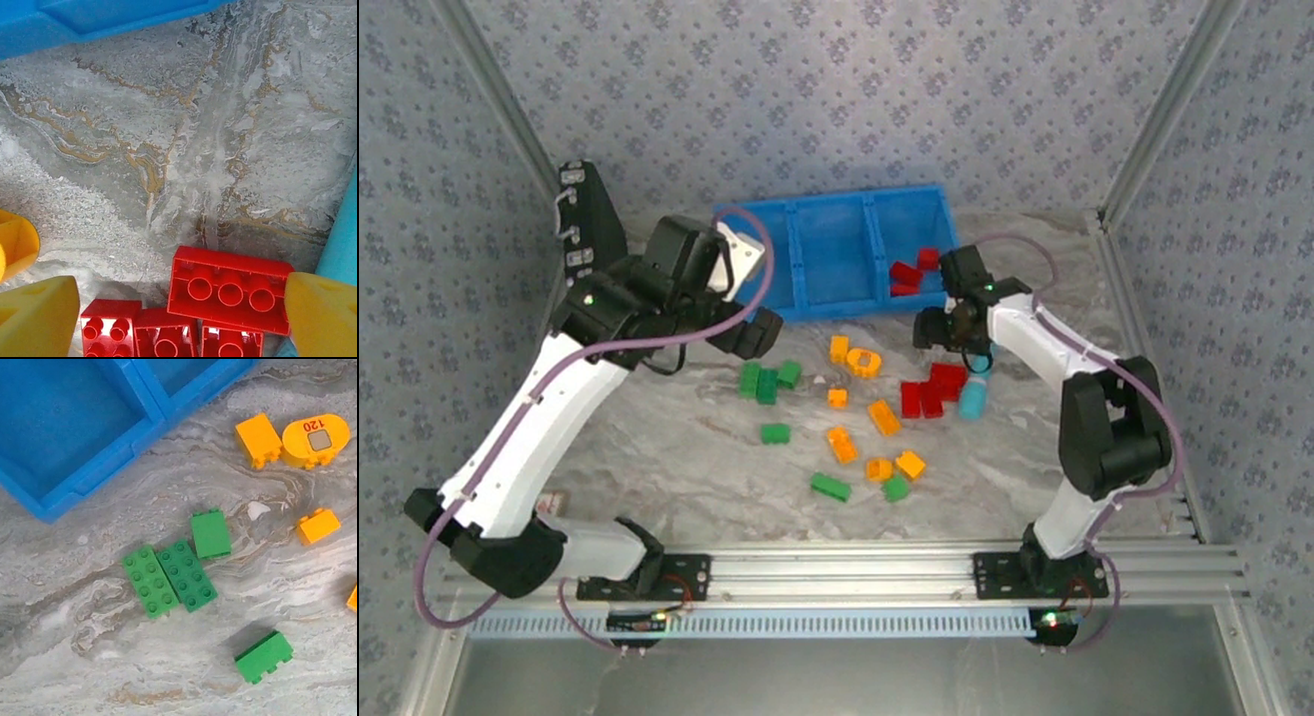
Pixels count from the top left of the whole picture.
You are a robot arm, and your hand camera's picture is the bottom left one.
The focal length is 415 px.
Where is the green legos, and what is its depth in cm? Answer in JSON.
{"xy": [171, 577], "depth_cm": 38.9}
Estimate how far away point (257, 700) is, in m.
0.370
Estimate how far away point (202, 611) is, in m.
0.396
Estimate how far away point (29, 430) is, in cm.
46.4
